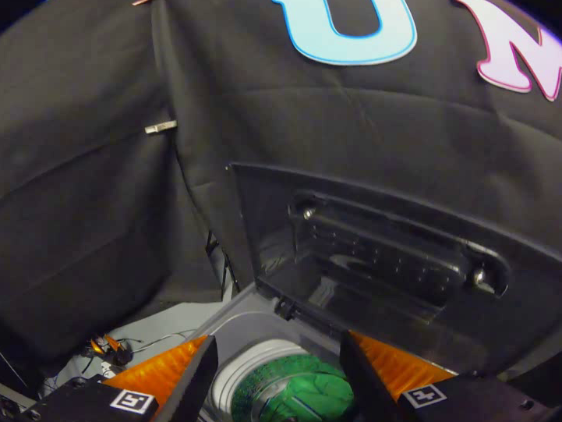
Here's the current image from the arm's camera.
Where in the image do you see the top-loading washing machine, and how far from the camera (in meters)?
<241, 320>, 0.318 m
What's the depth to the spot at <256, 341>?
0.322 m
